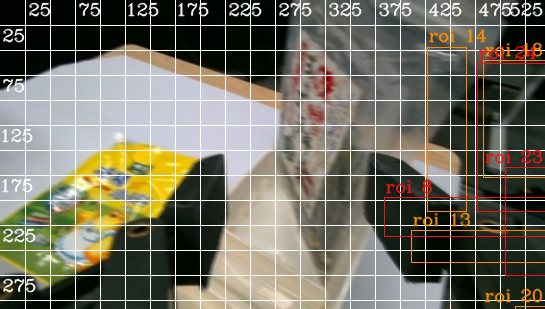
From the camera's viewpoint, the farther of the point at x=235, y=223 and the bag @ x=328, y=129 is the point at x=235, y=223.
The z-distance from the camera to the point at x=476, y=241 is 0.059 m.
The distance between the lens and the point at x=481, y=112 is 1.659 m.
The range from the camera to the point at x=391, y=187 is 0.082 m.
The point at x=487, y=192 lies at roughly 1.184 m from the camera.
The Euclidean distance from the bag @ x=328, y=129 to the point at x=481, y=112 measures 1.915 m.
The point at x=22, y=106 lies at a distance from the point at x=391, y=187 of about 0.635 m.
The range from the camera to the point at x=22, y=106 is 0.491 m.
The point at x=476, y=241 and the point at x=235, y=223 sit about 0.282 m from each other.
